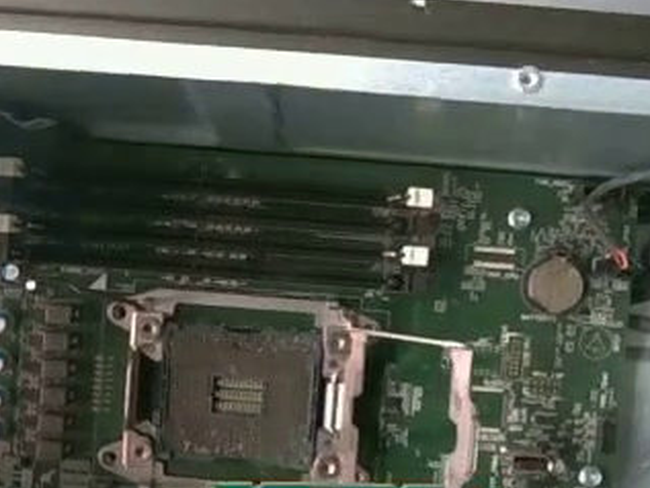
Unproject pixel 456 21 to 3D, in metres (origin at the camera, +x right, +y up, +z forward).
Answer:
(0.025, 0.042, 0.160)

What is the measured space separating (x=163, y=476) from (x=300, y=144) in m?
0.14

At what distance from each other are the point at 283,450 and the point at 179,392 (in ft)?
0.15

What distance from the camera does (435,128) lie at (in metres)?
0.24

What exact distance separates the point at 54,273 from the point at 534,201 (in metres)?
0.18

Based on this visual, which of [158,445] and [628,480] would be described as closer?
[158,445]

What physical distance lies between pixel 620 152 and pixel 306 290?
11.9cm

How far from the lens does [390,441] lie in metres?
0.31

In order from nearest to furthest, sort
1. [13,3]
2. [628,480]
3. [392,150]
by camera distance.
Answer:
[13,3], [392,150], [628,480]

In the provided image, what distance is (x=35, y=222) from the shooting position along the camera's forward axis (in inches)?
11.89

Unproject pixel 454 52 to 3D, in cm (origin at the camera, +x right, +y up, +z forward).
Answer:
(2.5, 3.7, 16.1)

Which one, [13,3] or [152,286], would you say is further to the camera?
[152,286]

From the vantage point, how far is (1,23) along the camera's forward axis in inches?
6.19

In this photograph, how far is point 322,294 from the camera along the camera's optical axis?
0.31 m

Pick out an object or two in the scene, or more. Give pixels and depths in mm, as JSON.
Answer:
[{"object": "square socket", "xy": [232, 396], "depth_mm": 303}]

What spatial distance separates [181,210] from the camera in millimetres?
308

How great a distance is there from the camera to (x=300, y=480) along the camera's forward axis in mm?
301

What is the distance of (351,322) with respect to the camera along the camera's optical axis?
0.999 feet
